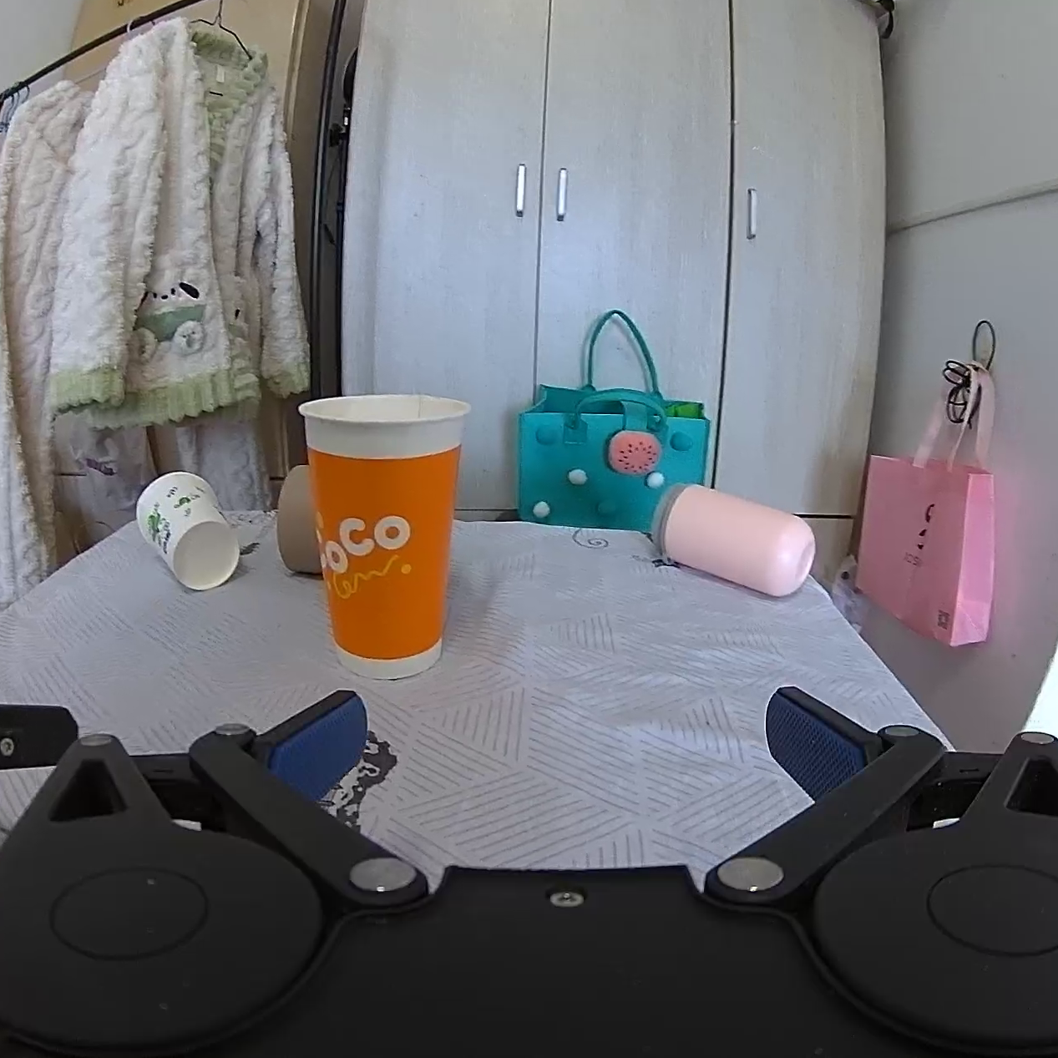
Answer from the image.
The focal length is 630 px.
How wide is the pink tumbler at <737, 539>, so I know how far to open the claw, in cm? About 6.1 cm
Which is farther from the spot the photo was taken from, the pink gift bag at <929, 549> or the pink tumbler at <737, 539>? The pink gift bag
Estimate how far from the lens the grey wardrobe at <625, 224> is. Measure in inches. About 39.4 in
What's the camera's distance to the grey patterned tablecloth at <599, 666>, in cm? About 33.5 cm
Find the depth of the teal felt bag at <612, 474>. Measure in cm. About 96.0 cm
